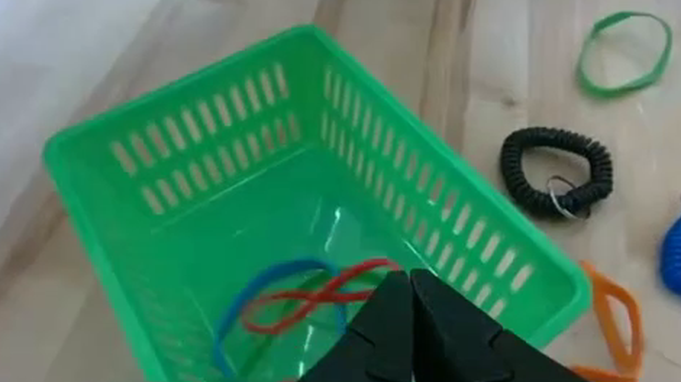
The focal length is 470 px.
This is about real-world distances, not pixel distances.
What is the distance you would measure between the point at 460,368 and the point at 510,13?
0.28 metres

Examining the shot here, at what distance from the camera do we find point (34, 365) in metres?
0.18

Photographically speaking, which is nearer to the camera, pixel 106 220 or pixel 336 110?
pixel 106 220

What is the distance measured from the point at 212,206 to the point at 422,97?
12.3cm

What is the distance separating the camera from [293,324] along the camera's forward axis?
0.600 ft

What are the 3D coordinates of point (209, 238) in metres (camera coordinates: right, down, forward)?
(-0.056, 0.020, 0.204)

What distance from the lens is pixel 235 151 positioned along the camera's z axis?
20.8 centimetres

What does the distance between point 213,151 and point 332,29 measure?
129 mm

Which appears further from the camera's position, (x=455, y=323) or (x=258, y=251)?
(x=258, y=251)

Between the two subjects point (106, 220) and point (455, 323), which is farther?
point (106, 220)

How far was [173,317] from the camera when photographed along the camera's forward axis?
15.9cm

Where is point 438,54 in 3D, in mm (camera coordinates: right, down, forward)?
(57, -79, 272)

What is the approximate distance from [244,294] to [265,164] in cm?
6.3

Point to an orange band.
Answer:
(613,320)

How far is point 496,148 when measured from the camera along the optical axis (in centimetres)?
23.1

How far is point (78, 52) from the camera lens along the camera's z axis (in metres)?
0.28

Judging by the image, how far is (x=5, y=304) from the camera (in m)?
0.19

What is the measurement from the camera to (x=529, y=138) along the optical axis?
0.22m
